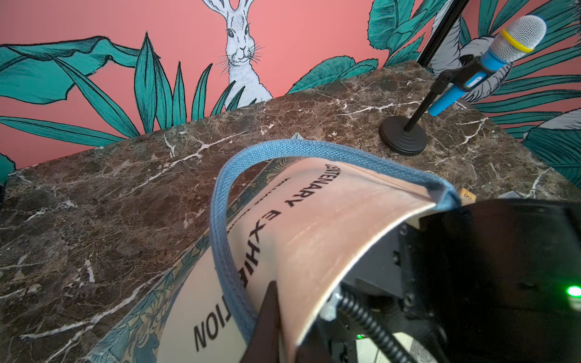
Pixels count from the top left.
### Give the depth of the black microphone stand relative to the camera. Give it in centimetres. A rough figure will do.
Along the camera's viewing axis, the black microphone stand is 50 cm out.

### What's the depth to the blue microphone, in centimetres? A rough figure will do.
Along the camera's viewing axis, the blue microphone is 30 cm out.

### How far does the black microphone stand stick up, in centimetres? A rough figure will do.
The black microphone stand stands 18 cm high.

